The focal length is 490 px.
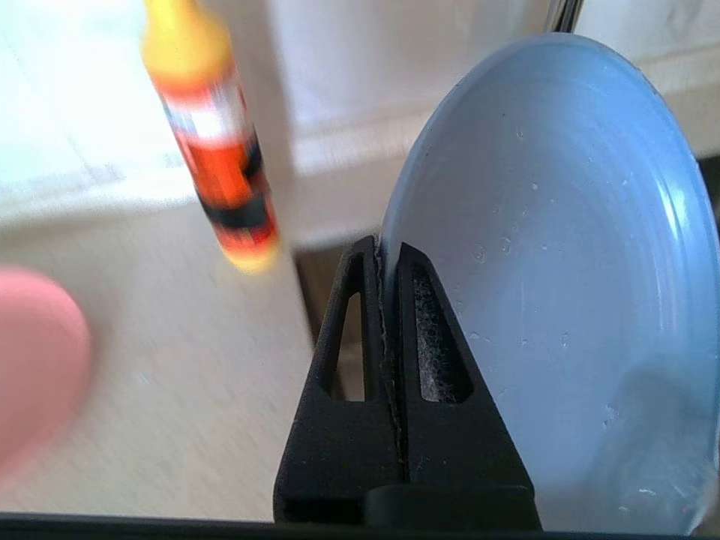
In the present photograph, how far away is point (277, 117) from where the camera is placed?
0.491 meters

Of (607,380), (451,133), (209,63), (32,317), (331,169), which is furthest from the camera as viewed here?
(331,169)

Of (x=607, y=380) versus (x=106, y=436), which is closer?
(x=607, y=380)

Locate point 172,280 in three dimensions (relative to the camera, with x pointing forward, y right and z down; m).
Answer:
(0.448, -0.177, 0.009)

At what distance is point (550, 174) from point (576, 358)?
0.250 feet

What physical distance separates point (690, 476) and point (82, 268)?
0.490 m

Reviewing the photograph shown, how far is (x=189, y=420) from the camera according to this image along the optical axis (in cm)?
36.0

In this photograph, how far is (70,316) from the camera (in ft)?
1.344

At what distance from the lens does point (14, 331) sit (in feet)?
1.345

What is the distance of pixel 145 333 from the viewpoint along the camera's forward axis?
0.411m

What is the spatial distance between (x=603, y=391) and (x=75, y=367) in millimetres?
377

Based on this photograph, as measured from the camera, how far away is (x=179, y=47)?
302mm

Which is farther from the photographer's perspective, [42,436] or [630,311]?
[42,436]

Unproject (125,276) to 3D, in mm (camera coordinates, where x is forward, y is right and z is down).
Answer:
(454, -225, 6)

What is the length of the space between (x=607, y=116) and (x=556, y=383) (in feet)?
0.357

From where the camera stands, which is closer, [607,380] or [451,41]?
[607,380]

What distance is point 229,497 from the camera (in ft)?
1.065

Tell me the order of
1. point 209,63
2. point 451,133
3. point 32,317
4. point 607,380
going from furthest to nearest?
point 32,317
point 209,63
point 607,380
point 451,133

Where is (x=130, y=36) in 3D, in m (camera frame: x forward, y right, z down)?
(0.400, -0.194, -0.197)

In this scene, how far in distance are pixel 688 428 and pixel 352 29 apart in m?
0.397

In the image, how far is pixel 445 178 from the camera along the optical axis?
166 millimetres

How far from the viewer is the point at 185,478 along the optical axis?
0.333 metres

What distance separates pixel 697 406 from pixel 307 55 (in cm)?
40.1
